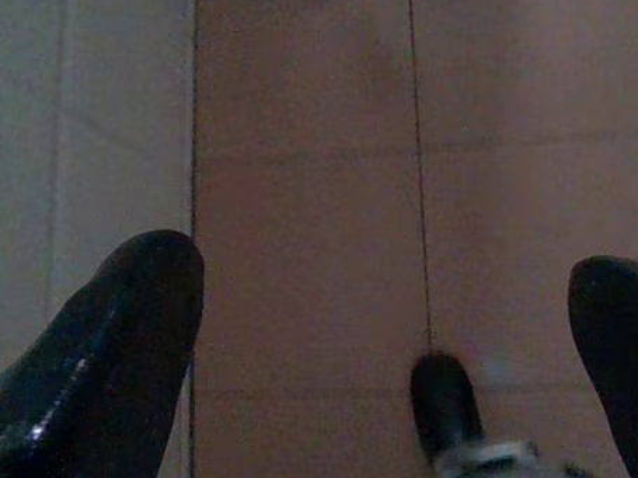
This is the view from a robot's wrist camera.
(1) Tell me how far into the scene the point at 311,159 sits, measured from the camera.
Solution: About 704 millimeters
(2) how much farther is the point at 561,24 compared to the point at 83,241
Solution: About 195 millimeters
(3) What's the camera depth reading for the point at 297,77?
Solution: About 722 millimeters
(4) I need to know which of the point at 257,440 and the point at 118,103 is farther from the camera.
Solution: The point at 257,440
